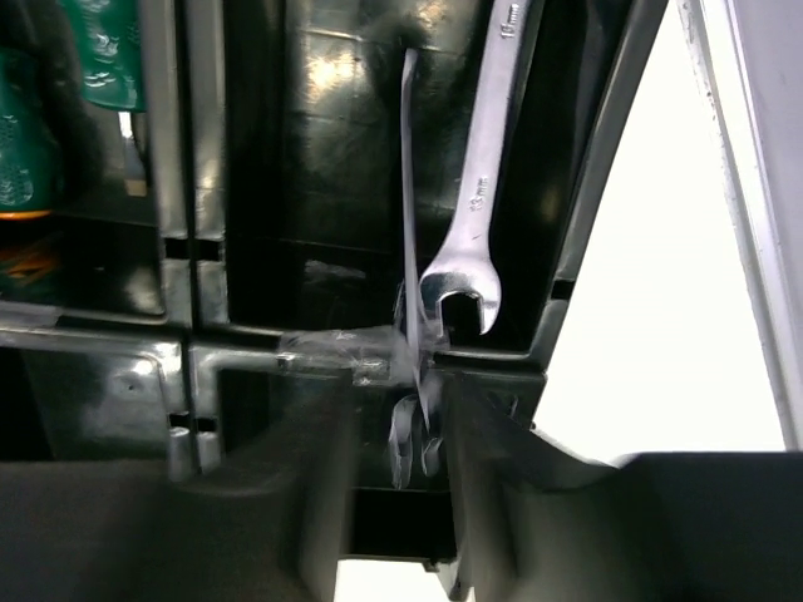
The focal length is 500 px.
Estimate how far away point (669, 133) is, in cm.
21.9
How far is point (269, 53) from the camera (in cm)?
16.8
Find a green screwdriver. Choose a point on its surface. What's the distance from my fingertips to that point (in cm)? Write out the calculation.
Where the fingertips would meet: at (400, 382), depth ≈ 14.9 cm
Green screwdriver: at (25, 126), depth ≈ 17.8 cm
Forward = object depth - fingertip depth = 17.8 - 14.9 = 2.9 cm
Right of the fingertips ≈ -13.7 cm
Down from the fingertips ≈ -8.8 cm
Distance = √(forward² + right² + down²) = √(2.9² + (-13.7)² + (-8.8)²) = 16.5 cm
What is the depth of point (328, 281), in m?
0.196
